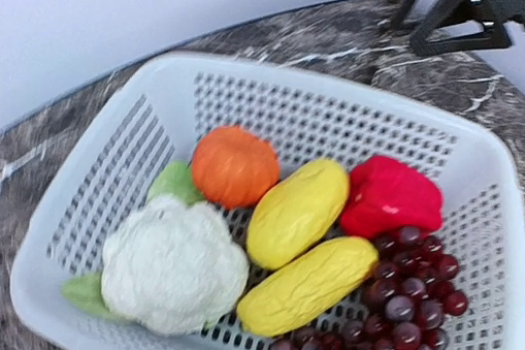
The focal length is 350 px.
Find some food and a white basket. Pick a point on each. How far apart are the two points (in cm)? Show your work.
Food: pixel (294, 216), depth: about 27.7 cm
White basket: pixel (315, 116), depth: about 31.2 cm
Gap in the image plane: about 9.4 cm
Depth gap = 31.2 - 27.7 = 3.5 cm
Distance = sqrt(gap in the image plane^2 + depth gap^2) = sqrt(9.4^2 + 3.5^2) = 10.0 cm
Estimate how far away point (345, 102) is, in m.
0.30
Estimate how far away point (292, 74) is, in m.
0.29
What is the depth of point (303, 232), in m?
0.28
